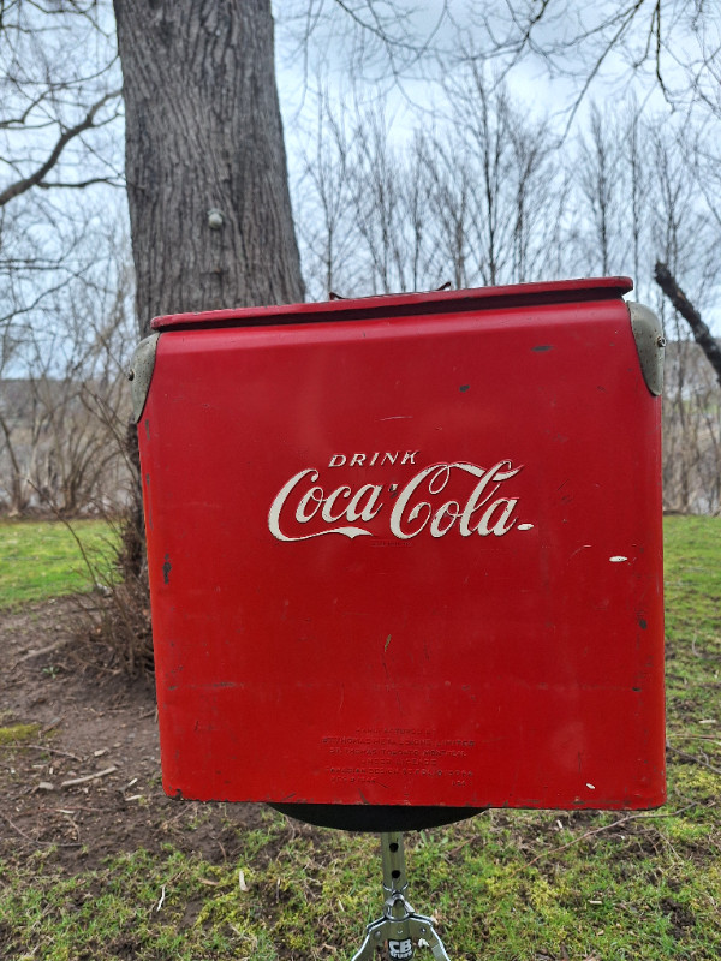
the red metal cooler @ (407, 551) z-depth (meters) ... 0.673
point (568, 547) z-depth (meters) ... 0.658
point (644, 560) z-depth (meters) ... 0.653
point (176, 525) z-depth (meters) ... 0.712
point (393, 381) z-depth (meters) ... 0.673
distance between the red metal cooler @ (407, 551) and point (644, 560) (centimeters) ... 19.3
